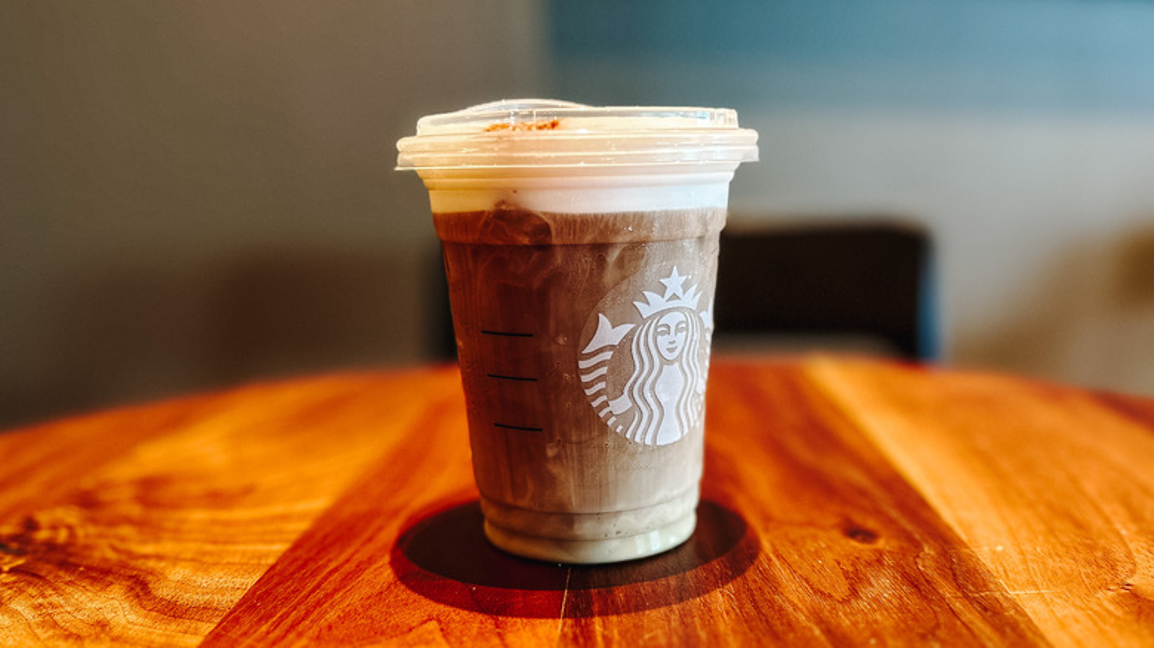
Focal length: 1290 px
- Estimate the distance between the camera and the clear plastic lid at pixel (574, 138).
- Depth: 35.9 centimeters.
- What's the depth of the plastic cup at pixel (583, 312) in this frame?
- The camera is 37.0 centimeters from the plastic cup at pixel (583, 312).
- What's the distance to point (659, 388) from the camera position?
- Approximately 38.4 centimeters.
